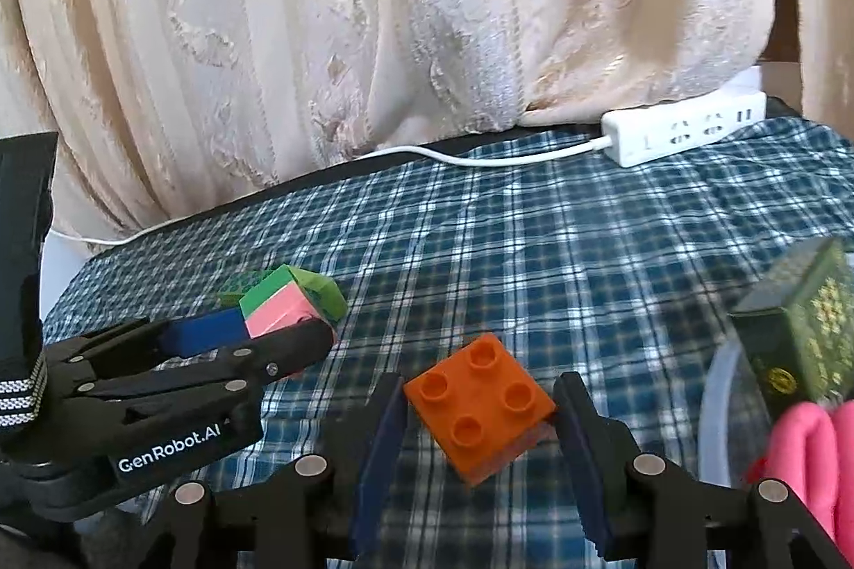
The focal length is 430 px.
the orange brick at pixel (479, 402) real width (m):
0.030
